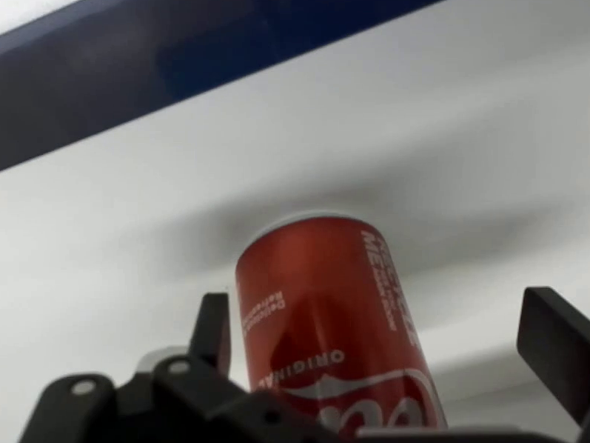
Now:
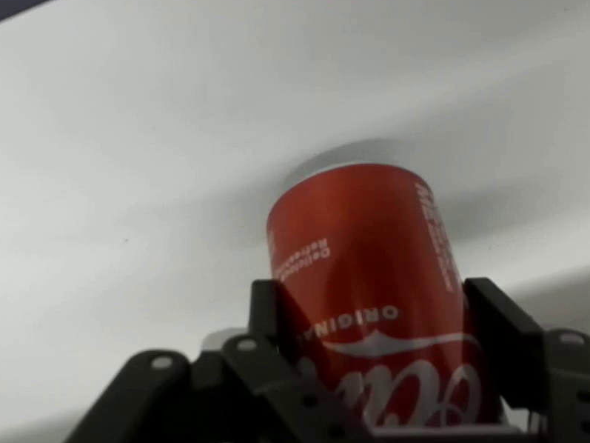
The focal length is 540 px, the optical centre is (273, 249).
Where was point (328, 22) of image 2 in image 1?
[445, 99]
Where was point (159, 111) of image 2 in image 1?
[281, 176]
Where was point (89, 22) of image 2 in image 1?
[238, 105]
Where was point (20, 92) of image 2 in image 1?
[165, 164]
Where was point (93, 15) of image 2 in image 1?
[243, 100]
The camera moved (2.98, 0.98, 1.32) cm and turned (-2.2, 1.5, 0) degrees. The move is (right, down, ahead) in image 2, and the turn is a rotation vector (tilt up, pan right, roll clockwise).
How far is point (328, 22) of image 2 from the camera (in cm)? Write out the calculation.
In image 1: (445, 99)
Lens distortion: small
Without the rotation = (445, 99) rotated by (2.2, -1.5, 0) degrees = (431, 78)
Disparity in x = 431 - 328 = 103 px
Pixels from centre = 431 - 273 = 158 px
Depth = (focal length * move right - pixels from centre * move ahead) / disparity = (540 * 2.98 - 158 * 1.32) / 103 = (1609.2 - 208.56) / 103 = 1400.64 / 103 = 13.6 cm
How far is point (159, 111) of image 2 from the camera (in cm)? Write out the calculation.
In image 1: (281, 176)
Lens distortion: small
Without the rotation = (281, 176) rotated by (2.2, -1.5, 0) degrees = (267, 155)
Disparity in x = 267 - 159 = 108 px
Pixels from centre = 267 - 273 = -6 px
Depth = (focal length * move right - pixels from centre * move ahead) / disparity = (540 * 2.98 - (-6) * 1.32) / 108 = (1609.2 - (-7.92)) / 108 = 1617.12 / 108 = 15.0 cm
